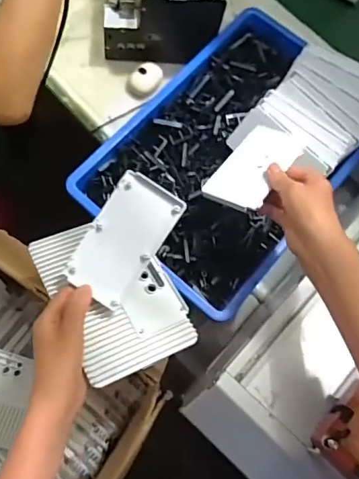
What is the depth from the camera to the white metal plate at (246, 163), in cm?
57.3
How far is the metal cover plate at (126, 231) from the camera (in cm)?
48.2
